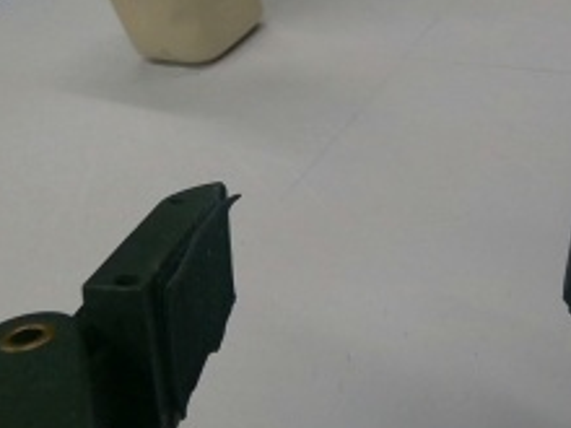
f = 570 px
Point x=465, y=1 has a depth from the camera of 37.2 cm.
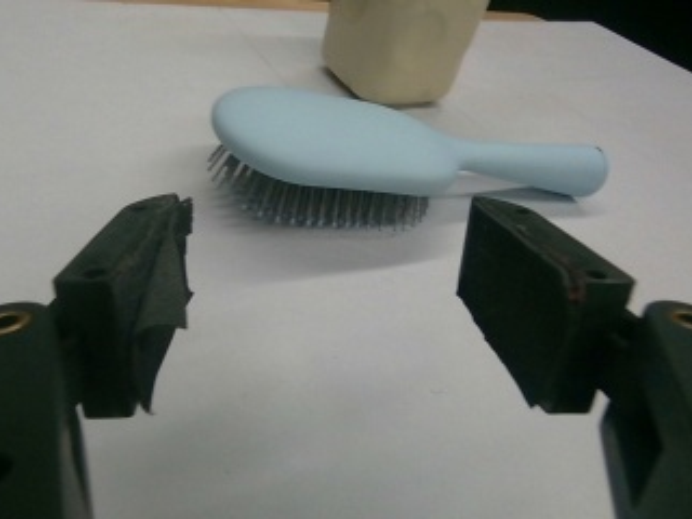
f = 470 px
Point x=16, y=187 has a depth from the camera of 19.0 cm.
